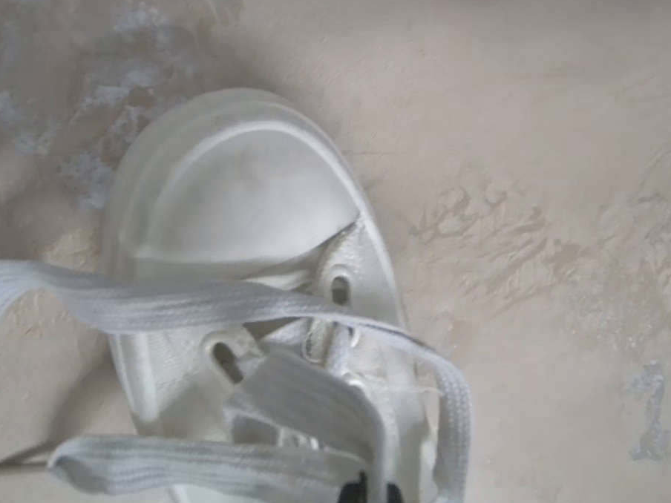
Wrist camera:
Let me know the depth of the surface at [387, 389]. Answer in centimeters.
15.7 cm
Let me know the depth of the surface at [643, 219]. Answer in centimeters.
26.3 cm
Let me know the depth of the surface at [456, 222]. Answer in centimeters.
22.7 cm
